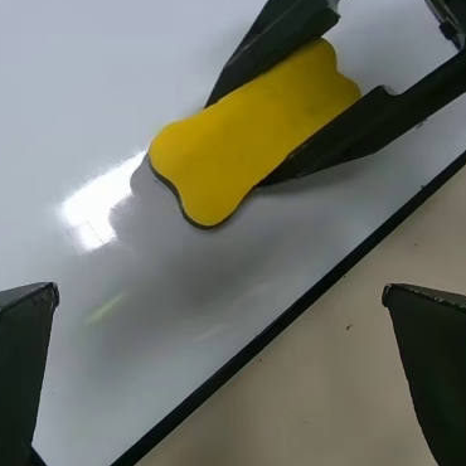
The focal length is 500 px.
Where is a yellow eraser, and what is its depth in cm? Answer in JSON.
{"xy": [212, 155], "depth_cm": 15.3}
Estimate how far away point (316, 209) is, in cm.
18.1
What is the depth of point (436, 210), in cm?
19.4
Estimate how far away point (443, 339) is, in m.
0.083
